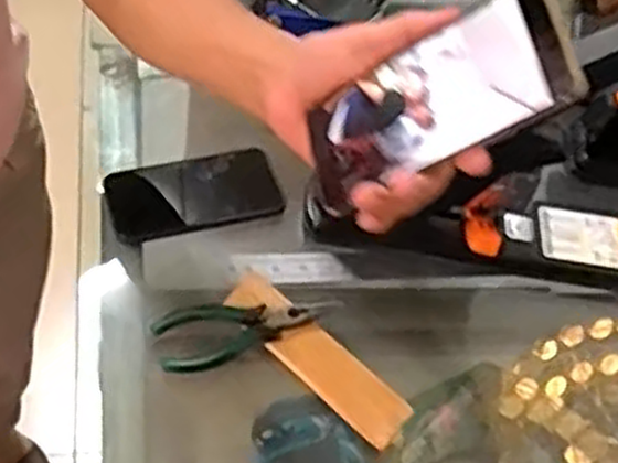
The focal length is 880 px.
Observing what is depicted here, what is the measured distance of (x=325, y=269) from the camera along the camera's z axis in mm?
821

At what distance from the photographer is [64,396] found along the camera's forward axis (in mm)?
1750

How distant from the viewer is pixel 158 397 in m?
1.55

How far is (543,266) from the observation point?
839 millimetres

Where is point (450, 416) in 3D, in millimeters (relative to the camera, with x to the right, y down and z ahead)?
(233, 310, 1537)

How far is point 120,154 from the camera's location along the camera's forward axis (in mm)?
860

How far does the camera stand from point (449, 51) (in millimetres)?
501

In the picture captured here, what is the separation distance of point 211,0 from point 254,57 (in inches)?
2.87

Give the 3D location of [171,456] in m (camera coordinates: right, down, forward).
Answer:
(-0.247, 0.401, 1.556)

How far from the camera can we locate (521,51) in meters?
0.48

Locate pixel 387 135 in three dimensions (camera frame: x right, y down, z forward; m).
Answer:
(0.045, -0.057, 0.522)

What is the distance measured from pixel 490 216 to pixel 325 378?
0.23m

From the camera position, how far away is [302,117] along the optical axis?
564 millimetres

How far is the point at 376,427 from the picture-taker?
725mm
